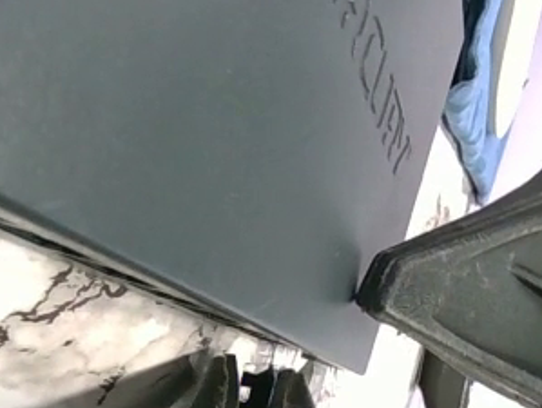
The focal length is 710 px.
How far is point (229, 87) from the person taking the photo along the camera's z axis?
0.073 meters

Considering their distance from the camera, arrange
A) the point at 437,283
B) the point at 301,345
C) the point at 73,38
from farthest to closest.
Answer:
the point at 437,283 > the point at 301,345 > the point at 73,38

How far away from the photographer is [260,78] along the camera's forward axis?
80 mm

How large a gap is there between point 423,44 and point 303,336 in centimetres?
7.2

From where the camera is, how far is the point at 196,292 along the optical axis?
0.253 feet

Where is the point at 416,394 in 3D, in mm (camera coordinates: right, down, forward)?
(116, 152, 552)

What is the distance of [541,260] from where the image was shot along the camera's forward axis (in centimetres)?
16.2

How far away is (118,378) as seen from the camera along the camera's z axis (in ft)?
0.375

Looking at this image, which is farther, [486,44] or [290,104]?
[486,44]

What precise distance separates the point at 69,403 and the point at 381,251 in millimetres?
76

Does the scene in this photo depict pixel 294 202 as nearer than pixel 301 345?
Yes

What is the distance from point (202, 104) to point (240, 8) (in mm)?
11

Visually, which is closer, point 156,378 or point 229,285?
point 229,285

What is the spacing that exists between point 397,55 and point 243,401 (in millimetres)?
70

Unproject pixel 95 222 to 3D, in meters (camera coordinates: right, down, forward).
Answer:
(-0.014, 0.002, 0.056)

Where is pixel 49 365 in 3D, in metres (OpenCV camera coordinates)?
(-0.030, 0.022, 0.097)

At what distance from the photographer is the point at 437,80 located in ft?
0.593

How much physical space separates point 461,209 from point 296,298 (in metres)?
0.466

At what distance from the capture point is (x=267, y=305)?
99 mm

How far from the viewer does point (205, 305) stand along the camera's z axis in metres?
0.089

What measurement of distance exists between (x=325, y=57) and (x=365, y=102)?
0.025 metres

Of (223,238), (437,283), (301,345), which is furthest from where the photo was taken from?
(437,283)

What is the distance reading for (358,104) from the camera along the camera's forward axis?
0.119 meters
